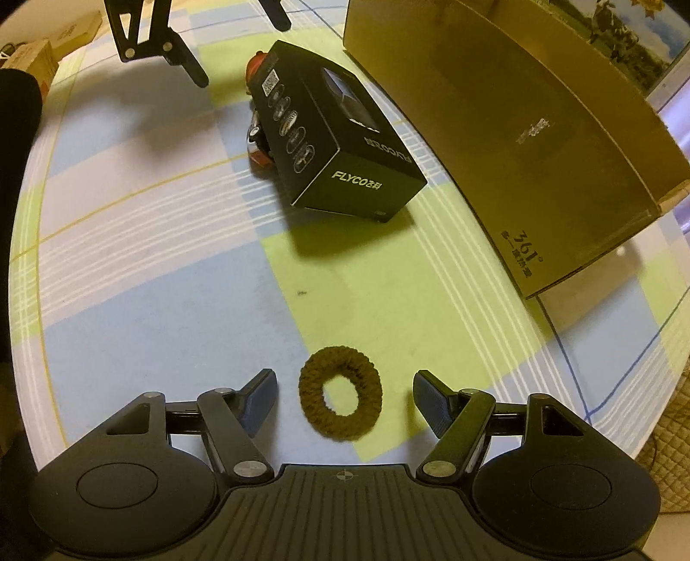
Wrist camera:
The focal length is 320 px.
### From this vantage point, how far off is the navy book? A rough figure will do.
Not in the image.

### Point to a black box, then give the depth in mm.
(337, 134), 138 mm

### Now find how far pixel (308, 300) is from pixel (203, 249). A rough figure will do.
Around 74 mm.

